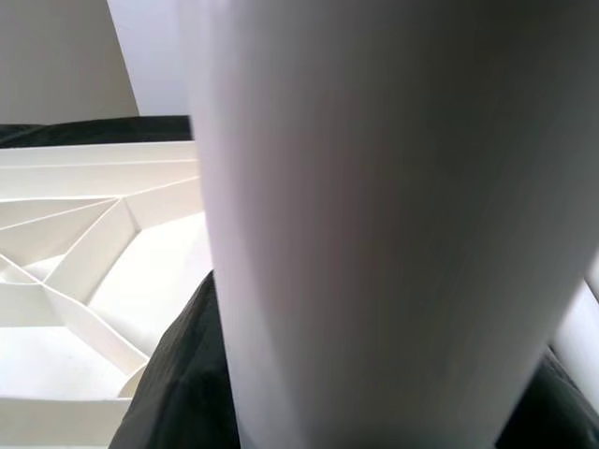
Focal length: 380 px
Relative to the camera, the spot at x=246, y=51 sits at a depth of 4.7 centimeters.
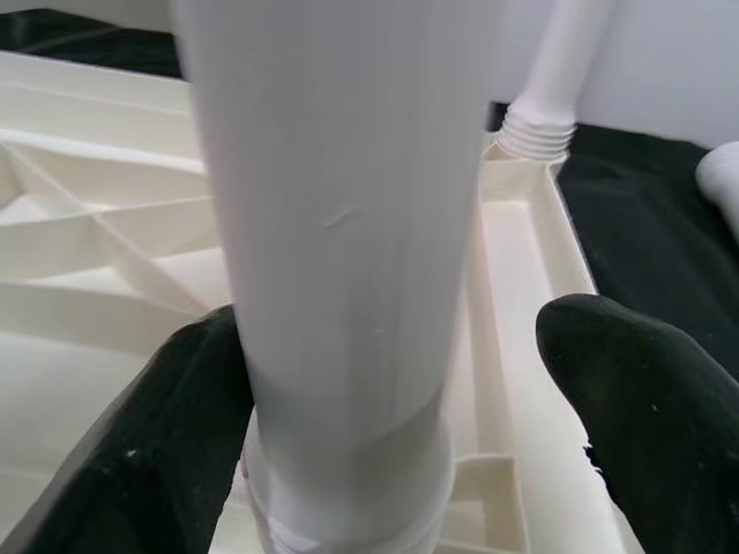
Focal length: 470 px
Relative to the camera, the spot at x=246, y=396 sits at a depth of 7.7 centimeters.
